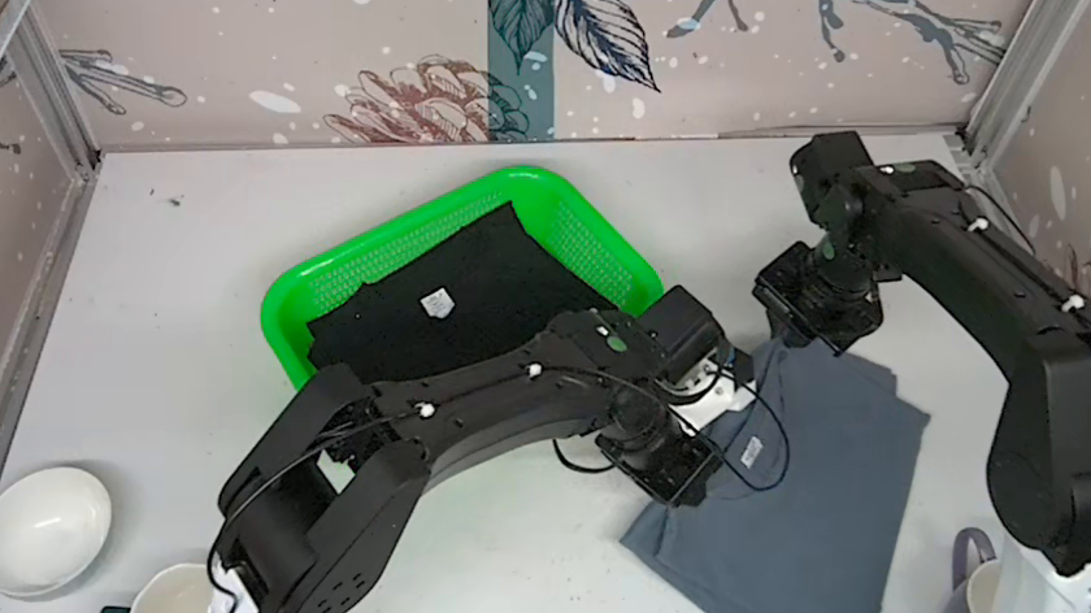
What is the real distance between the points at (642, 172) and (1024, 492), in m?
0.726
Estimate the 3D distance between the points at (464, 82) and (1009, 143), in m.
0.720
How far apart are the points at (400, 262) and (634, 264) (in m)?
0.256
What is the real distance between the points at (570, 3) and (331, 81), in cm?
31.9
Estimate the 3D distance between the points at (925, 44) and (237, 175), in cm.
90.3
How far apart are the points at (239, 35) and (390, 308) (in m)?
0.401
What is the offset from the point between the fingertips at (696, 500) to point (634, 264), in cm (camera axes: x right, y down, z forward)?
-3.7, -21.3, 12.7
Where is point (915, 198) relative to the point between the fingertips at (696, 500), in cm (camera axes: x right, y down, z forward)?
11.7, -27.4, -18.6
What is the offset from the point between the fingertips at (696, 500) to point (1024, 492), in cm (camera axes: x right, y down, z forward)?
11.5, -10.1, -32.8
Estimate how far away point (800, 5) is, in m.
1.159
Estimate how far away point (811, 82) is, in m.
1.243
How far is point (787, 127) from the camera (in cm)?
128.3
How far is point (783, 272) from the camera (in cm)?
87.7
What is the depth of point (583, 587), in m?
0.871
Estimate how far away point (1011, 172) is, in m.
1.259
